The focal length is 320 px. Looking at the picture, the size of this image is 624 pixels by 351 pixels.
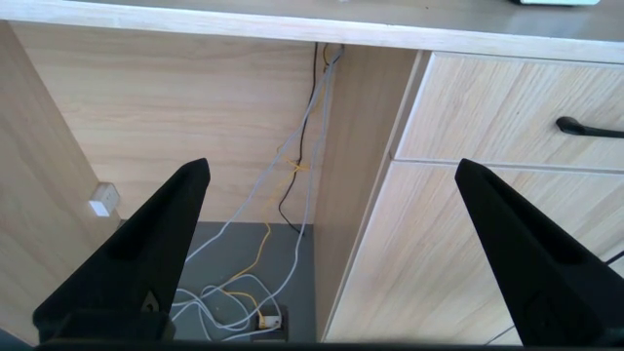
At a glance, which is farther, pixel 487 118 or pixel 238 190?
pixel 238 190

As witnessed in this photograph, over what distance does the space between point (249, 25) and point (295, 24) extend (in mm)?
36

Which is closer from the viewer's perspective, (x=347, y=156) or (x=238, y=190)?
(x=347, y=156)

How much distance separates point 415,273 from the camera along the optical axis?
1.864 ft

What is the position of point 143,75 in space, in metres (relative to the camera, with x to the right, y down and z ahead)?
(-0.429, -0.276, 0.809)

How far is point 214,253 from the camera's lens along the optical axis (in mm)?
1161

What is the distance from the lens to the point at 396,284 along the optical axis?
59.6 centimetres

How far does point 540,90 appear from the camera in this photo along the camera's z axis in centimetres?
30.3

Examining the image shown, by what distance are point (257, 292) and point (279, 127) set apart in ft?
1.793

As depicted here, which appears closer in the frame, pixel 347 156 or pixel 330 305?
pixel 347 156

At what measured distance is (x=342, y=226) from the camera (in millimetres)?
628

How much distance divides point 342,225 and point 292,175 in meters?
0.479

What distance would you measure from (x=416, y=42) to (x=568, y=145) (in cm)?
22.4

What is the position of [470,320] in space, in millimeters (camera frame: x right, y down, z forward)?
(345, 300, 743)

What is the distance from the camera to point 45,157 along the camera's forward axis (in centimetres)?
83.5

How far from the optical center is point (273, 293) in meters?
1.084

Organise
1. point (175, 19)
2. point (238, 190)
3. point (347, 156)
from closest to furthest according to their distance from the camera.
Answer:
point (175, 19) < point (347, 156) < point (238, 190)

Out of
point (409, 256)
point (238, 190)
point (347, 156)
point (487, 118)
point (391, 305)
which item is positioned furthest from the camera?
point (238, 190)

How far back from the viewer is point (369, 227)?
0.458 meters

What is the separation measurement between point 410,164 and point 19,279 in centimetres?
95.3

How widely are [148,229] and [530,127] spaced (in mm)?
368

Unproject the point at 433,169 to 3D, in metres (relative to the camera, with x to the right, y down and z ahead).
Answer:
(0.134, -0.019, 0.376)

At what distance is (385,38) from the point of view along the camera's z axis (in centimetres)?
26.0
